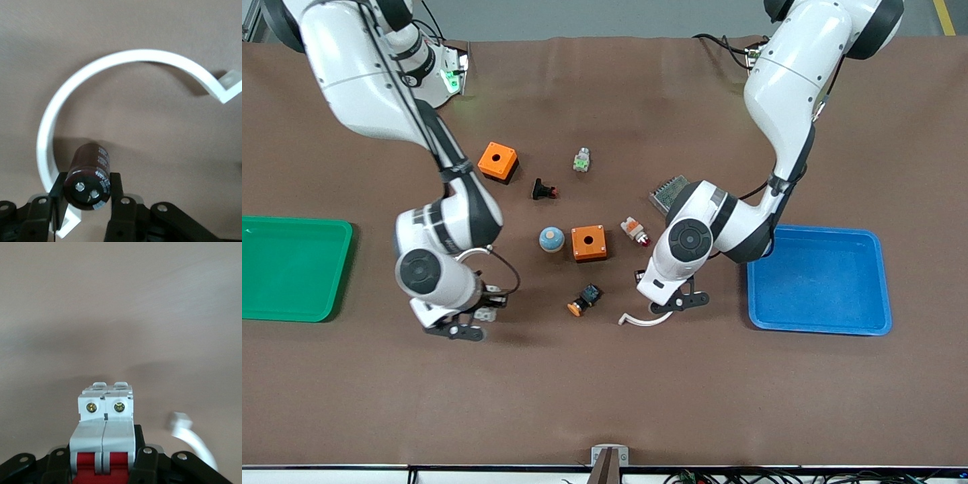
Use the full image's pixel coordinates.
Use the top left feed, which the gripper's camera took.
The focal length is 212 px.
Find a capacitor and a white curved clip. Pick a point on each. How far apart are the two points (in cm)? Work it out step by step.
Capacitor: pixel (88, 178), depth: about 13.1 cm
White curved clip: pixel (82, 76), depth: about 14.8 cm
Gap in the image plane: about 6.7 cm
Depth gap = 14.8 - 13.1 = 1.7 cm
Straight-line distance = sqrt(gap in the image plane^2 + depth gap^2) = sqrt(6.7^2 + 1.7^2) = 6.9 cm
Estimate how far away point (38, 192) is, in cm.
19.7
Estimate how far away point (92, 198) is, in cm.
13.3
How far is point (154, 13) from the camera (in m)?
0.161
